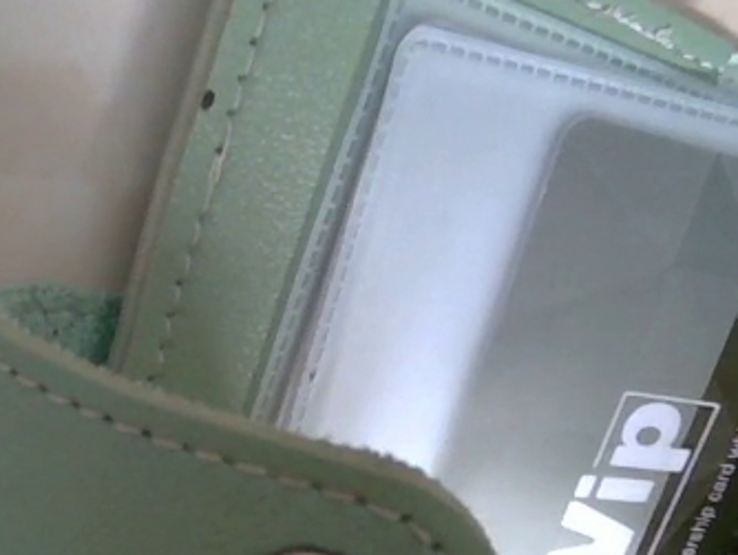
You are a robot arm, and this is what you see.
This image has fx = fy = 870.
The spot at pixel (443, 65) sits 8.3 cm from the camera.
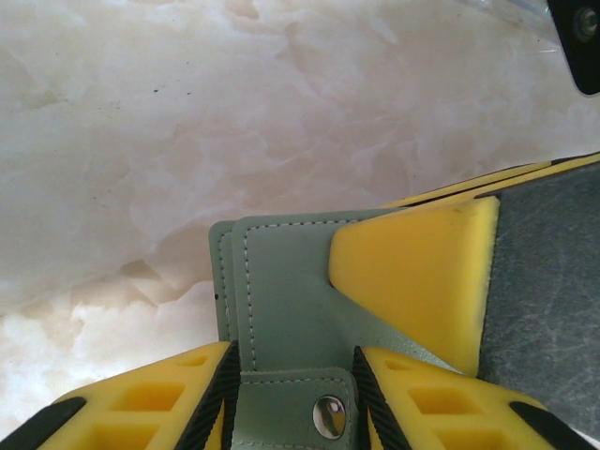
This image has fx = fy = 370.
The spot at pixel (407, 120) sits 18.3 cm from the camera.
